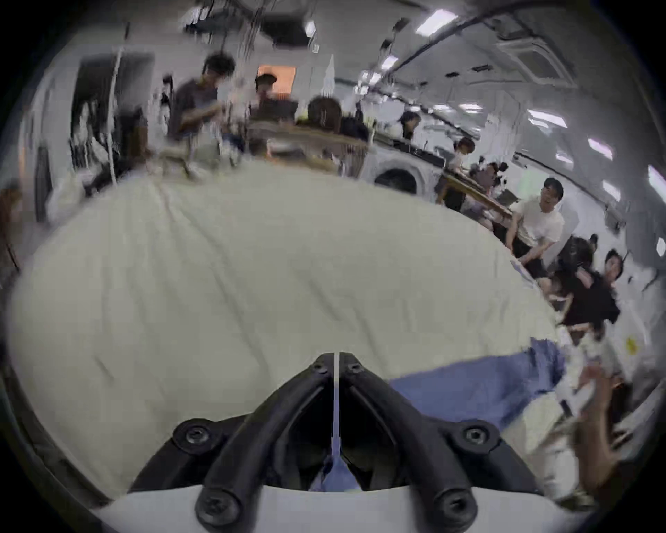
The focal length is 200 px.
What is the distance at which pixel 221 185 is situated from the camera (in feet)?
1.56

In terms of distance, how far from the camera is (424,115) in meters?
5.44

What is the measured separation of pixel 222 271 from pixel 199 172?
0.43 metres

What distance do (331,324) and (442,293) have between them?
262 millimetres

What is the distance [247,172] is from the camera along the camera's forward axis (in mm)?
608

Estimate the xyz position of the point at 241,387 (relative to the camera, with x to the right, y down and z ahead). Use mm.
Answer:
(-93, 122, 164)

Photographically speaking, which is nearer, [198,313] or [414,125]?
[198,313]

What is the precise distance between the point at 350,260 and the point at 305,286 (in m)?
0.11

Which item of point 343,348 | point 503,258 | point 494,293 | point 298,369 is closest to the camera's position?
point 298,369

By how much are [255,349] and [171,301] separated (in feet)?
0.44

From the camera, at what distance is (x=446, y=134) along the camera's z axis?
555.3cm

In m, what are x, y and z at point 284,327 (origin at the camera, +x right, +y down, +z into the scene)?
(-0.060, 0.074, 0.231)

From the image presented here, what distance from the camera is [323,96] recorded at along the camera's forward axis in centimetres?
92.1

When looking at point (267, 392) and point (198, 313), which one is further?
point (198, 313)

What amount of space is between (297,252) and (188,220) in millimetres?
242

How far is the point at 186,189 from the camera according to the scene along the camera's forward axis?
1.357 feet

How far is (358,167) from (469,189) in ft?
2.96

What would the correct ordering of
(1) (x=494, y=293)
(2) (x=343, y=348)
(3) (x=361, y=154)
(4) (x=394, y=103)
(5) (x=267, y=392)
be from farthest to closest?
(4) (x=394, y=103) > (3) (x=361, y=154) > (1) (x=494, y=293) > (2) (x=343, y=348) > (5) (x=267, y=392)

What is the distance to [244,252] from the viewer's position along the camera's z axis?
12.02 inches

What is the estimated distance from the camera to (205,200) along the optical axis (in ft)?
1.30

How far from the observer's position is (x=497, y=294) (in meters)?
0.45

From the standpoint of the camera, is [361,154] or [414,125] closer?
[361,154]

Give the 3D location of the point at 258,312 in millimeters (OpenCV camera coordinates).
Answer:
(-94, 58, 235)
